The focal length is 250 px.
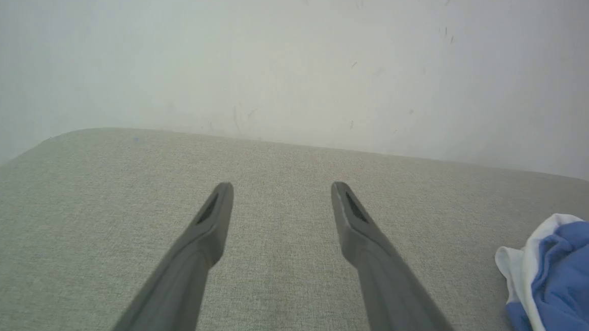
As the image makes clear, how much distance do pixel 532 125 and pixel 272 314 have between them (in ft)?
2.43

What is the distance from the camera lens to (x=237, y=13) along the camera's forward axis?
44.6cm

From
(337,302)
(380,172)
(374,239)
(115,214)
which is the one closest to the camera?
(374,239)

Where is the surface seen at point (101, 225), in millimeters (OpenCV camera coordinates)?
(-180, 56, 228)

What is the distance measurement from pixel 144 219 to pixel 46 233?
0.08 m

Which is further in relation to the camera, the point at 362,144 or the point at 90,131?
the point at 362,144

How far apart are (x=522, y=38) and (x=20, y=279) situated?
2.635 feet

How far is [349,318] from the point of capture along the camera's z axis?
184 millimetres

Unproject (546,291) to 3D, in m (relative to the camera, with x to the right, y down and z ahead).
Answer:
(0.172, 0.086, 0.165)

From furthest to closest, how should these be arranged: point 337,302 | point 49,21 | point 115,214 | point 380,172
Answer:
point 49,21, point 380,172, point 115,214, point 337,302

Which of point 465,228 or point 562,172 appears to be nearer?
point 465,228

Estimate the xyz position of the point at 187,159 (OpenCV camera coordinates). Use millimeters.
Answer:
(-147, -8, 341)

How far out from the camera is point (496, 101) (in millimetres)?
547

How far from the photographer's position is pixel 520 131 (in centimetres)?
59.0

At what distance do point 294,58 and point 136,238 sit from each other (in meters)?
0.42

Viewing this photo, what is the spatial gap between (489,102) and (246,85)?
0.54 metres

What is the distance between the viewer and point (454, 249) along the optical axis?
0.25 meters

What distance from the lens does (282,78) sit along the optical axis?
0.52 m

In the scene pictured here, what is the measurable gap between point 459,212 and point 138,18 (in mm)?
617

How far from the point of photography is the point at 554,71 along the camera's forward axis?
0.51 metres

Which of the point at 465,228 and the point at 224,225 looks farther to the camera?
the point at 465,228

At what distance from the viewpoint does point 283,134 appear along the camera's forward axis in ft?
1.95

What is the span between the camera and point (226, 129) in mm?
586
